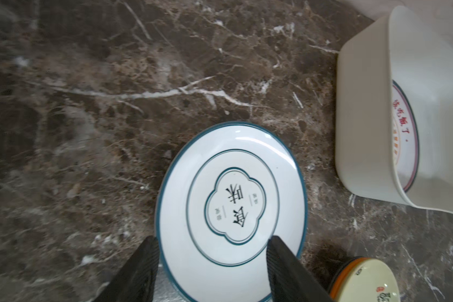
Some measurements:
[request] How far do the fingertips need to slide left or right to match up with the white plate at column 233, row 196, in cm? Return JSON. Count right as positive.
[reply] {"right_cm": 2.6}
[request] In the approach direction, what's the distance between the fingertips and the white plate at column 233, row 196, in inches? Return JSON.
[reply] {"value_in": 3.8}
